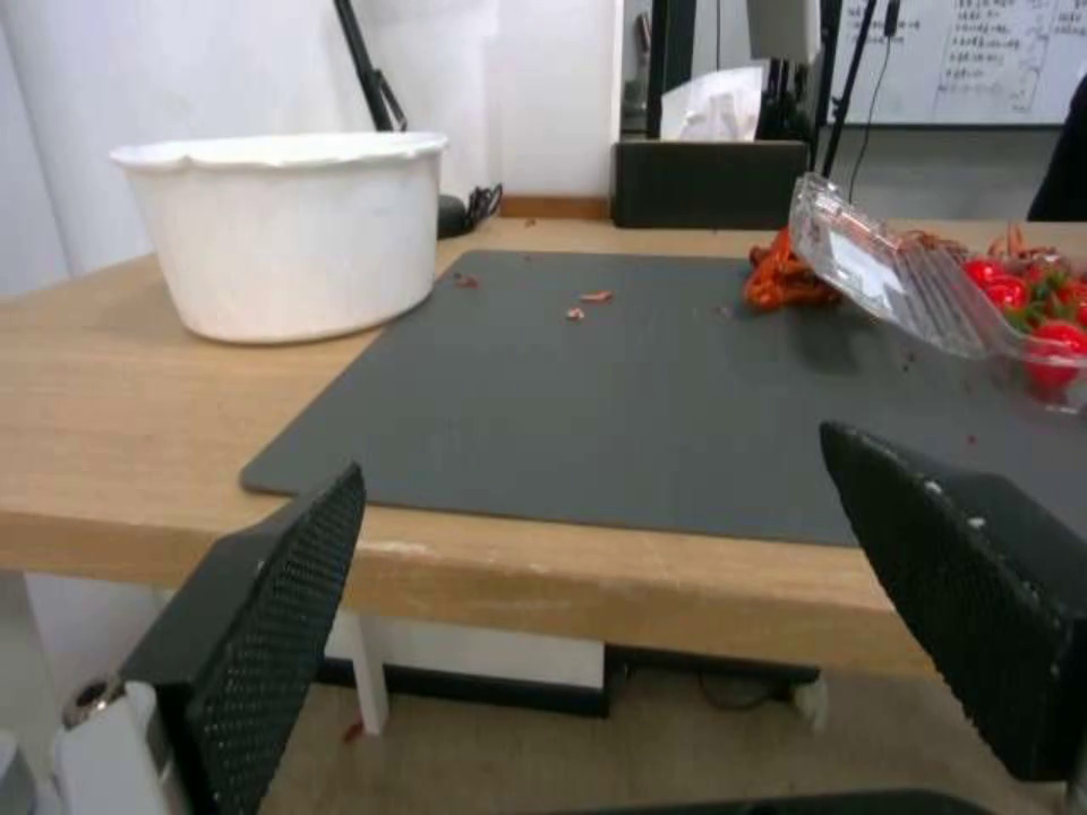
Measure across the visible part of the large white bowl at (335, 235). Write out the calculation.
Physical size ≈ 19.2 cm
Edges: (155, 246), (435, 229)
Size in the image = √((435 − 155)² + (246 − 229)²) = 281 px
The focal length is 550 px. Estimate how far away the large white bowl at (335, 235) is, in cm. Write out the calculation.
Distance = focal length × physical size ÷ size in the image = 550 × 19.2 ÷ 281 = 37.6 cm
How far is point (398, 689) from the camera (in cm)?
115.9
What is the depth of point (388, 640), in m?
1.14
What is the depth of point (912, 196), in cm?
256.2
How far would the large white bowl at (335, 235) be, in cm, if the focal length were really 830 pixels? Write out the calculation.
Distance = focal length × physical size ÷ size in the image = 830 × 19.2 ÷ 281 = 56.7 cm
